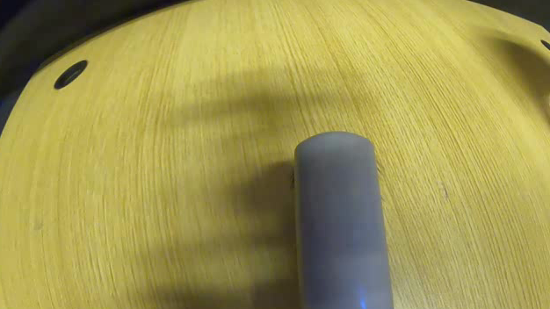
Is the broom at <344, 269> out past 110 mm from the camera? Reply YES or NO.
NO
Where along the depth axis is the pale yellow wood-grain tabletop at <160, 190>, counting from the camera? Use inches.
7.0 in
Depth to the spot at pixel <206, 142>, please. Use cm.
19.0 cm
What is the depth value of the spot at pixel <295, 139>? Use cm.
18.4 cm
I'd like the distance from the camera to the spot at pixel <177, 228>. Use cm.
16.2 cm
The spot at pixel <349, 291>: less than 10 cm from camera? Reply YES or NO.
YES
